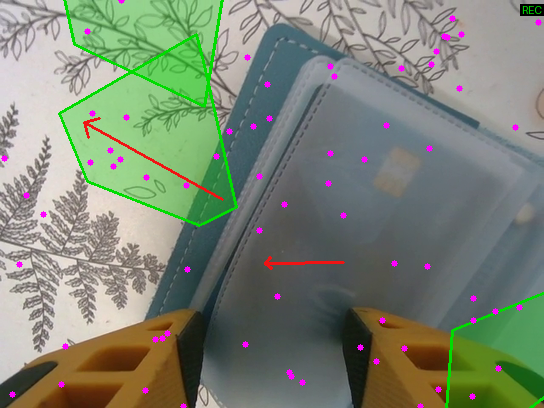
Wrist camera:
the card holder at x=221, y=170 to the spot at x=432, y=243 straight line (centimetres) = 6.2
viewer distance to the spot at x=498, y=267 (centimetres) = 9.2
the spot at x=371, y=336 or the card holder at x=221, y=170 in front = spot at x=371, y=336
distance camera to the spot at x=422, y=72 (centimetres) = 8.8
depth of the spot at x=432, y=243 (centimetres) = 9.3
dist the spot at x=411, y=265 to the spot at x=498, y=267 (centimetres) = 2.3
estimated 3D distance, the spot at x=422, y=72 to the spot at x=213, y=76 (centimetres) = 5.5
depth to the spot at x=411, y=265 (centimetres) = 9.4
